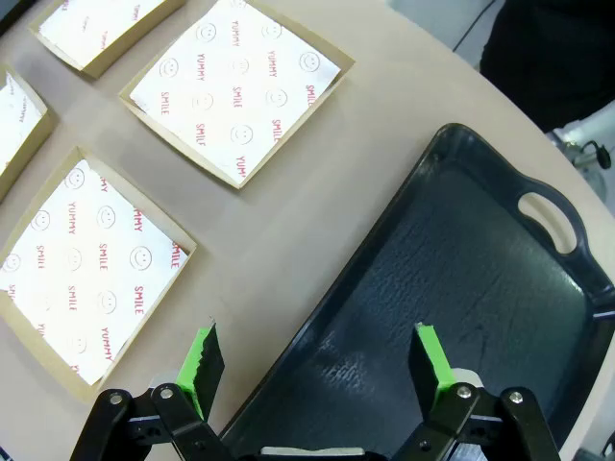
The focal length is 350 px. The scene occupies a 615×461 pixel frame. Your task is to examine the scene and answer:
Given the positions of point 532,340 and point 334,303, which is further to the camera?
point 532,340

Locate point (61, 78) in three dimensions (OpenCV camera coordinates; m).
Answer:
(-0.237, -0.152, 0.245)

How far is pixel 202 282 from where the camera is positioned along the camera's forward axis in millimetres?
239

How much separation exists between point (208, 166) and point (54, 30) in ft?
0.861

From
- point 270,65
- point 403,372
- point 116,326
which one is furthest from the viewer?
point 270,65

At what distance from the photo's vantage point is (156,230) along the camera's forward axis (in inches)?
8.99

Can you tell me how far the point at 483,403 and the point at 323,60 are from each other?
27.9 centimetres

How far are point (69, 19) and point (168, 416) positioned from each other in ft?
1.304

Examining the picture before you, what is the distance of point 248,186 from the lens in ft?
0.836

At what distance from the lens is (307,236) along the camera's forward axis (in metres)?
0.255

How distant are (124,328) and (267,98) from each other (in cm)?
20.7

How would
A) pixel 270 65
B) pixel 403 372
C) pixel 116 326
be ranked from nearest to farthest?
1. pixel 116 326
2. pixel 403 372
3. pixel 270 65

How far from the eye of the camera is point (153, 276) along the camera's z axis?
0.217m

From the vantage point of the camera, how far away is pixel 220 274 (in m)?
0.242

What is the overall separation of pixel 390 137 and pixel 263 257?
0.472 ft

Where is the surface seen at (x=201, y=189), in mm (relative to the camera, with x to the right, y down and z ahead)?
(-82, -36, 249)

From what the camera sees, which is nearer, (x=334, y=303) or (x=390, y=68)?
(x=334, y=303)

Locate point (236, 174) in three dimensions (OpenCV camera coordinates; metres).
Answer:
(-0.056, -0.048, 0.254)

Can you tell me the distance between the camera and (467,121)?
29.6 cm

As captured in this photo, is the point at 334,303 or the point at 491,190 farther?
the point at 491,190

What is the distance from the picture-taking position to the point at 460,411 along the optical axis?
0.257ft

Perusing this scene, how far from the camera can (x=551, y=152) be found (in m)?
0.308

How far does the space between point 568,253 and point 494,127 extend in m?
0.146
